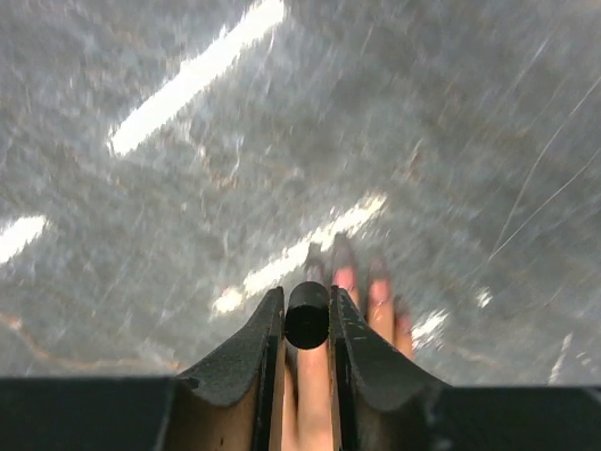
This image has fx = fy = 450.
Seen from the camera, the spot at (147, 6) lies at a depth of 20 cm.
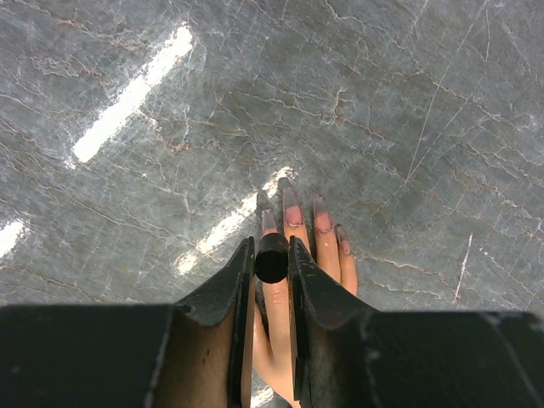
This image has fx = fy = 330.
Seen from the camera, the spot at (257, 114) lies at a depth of 19 cm.
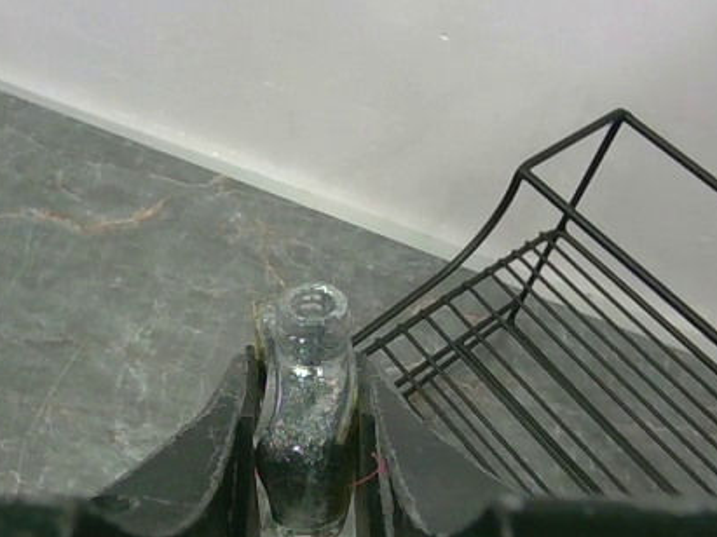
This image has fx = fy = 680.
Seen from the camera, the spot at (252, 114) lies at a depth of 62 cm.
